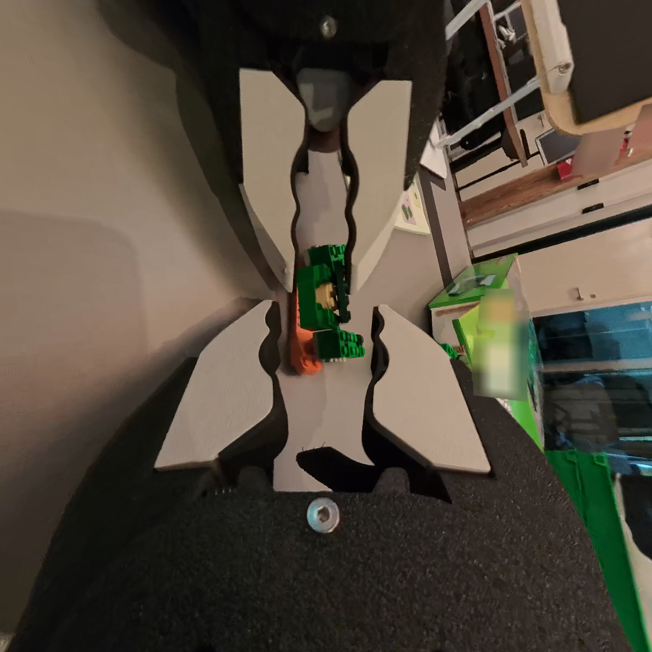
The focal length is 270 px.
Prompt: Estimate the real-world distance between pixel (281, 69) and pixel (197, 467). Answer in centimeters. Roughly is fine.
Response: approx 15 cm

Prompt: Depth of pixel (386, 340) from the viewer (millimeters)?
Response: Its depth is about 100 mm.

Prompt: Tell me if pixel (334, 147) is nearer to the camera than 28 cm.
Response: Yep

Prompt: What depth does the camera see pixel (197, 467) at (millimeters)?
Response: Roughly 61 mm.

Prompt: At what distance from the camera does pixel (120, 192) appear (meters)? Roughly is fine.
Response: Estimated at 0.11 m.

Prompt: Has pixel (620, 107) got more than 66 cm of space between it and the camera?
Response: Nope

